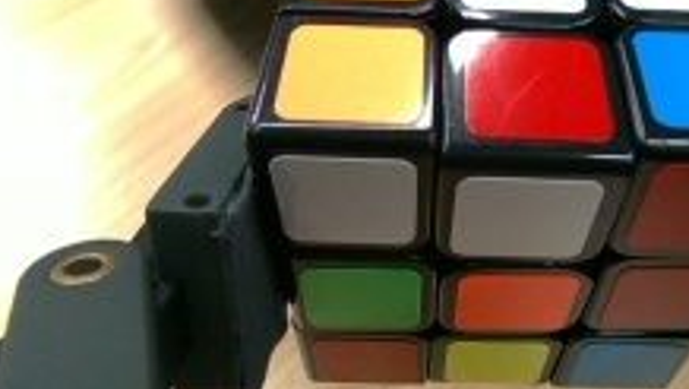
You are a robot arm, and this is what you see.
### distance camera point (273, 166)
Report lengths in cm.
About 7.9 centimeters

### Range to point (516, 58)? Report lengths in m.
About 0.079 meters

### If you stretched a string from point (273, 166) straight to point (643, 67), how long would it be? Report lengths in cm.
About 4.4 centimeters

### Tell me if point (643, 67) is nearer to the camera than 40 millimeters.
No

